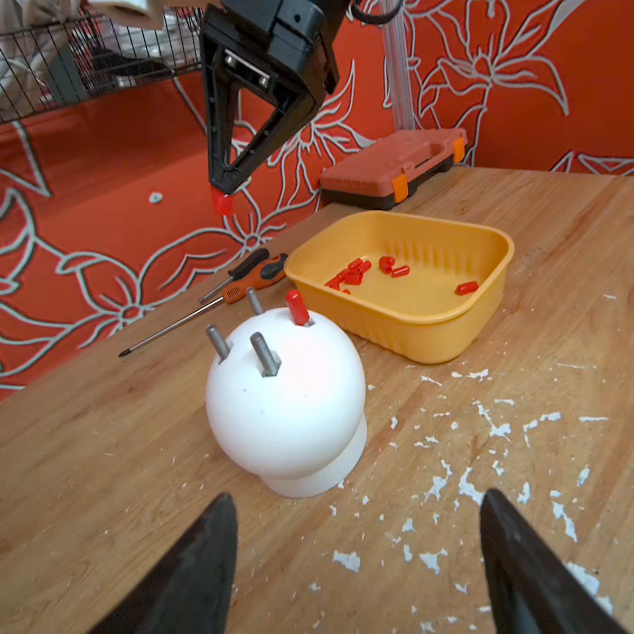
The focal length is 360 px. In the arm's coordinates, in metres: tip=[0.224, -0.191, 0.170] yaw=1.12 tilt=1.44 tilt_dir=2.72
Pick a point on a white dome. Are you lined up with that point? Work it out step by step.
White dome: at (286, 405)
Where the gripper would land if lowered vertically: below the image
Error right in the image ≈ -0.059 m
Error up in the image ≈ 0.099 m
Image right, in the arm's axes = (cos(yaw), sin(yaw)) = (cos(1.12), sin(1.12)) = (0.436, 0.900)
Image up, in the arm's axes = (-sin(yaw), cos(yaw)) = (-0.900, 0.436)
Move = error right × image right + error up × image up = -0.059 × (0.436, 0.900) + 0.099 × (-0.900, 0.436) = (-0.115, -0.010) m
Goal = tip + move = (0.224, -0.191) + (-0.115, -0.010) = (0.109, -0.201) m
Distance to move = √((-0.115)² + (-0.010)²) = 0.115 m
Lined up (within 0.02 m)? 0.115 ≥ 0.02, so no
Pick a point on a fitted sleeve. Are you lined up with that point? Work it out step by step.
Fitted sleeve: at (296, 307)
Where the gripper would land if lowered vertically: below the image
Error right in the image ≈ -0.049 m
Error up in the image ≈ 0.151 m
Image right, in the arm's axes = (cos(yaw), sin(yaw)) = (cos(1.12), sin(1.12)) = (0.436, 0.900)
Image up, in the arm's axes = (-sin(yaw), cos(yaw)) = (-0.900, 0.436)
Move = error right × image right + error up × image up = -0.049 × (0.436, 0.900) + 0.151 × (-0.900, 0.436) = (-0.157, 0.022) m
Goal = tip + move = (0.224, -0.191) + (-0.157, 0.022) = (0.067, -0.169) m
Distance to move = √((-0.157)² + 0.022²) = 0.159 m
Lined up (within 0.02 m)? 0.159 ≥ 0.02, so no
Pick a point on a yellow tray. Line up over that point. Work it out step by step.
Yellow tray: at (418, 339)
Where the gripper would land if lowered vertically: below the image
Error right in the image ≈ 0.030 m
Error up in the image ≈ 0.201 m
Image right, in the arm's axes = (cos(yaw), sin(yaw)) = (cos(1.12), sin(1.12)) = (0.436, 0.900)
Image up, in the arm's axes = (-sin(yaw), cos(yaw)) = (-0.900, 0.436)
Move = error right × image right + error up × image up = 0.030 × (0.436, 0.900) + 0.201 × (-0.900, 0.436) = (-0.168, 0.115) m
Goal = tip + move = (0.224, -0.191) + (-0.168, 0.115) = (0.056, -0.076) m
Distance to move = √((-0.168)² + 0.115²) = 0.204 m
Lined up before the move (within 0.02 m)? 0.204 ≥ 0.02, so no
